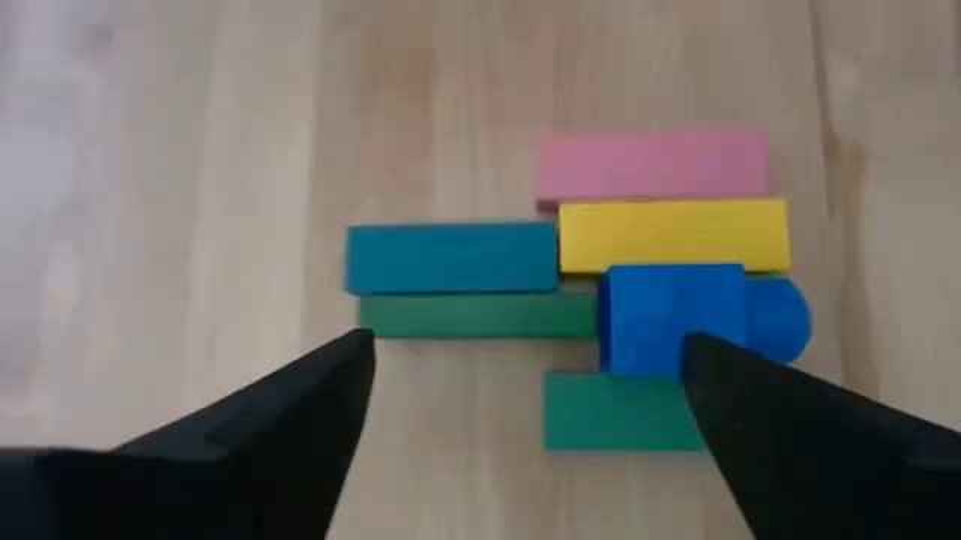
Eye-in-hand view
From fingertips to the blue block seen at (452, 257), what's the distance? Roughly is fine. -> approx. 0.06 meters
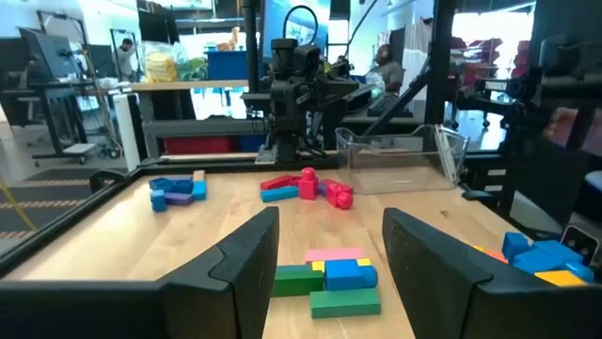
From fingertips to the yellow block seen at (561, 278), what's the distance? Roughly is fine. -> approx. 0.35 meters
